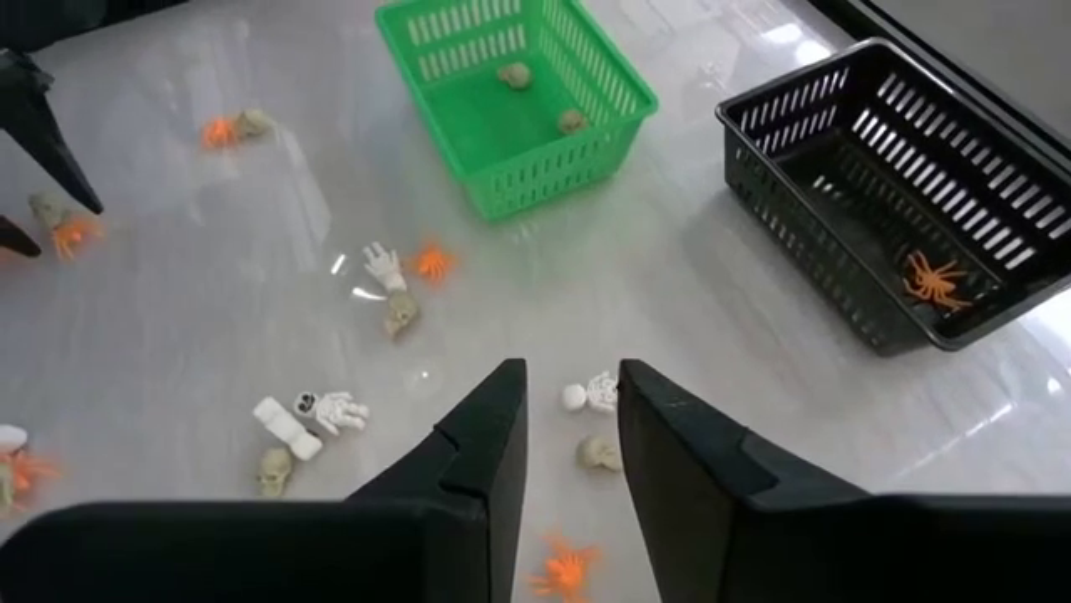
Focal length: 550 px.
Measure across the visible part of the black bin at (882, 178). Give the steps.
Real size ≈ 15.6 cm
Edges: (800, 70), (1016, 315)
Size in pixels = √((1016 - 800)² + (315 - 70)²) = 327 px
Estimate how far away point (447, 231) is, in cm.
31.7
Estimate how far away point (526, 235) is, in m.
0.312
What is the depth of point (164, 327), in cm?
29.6
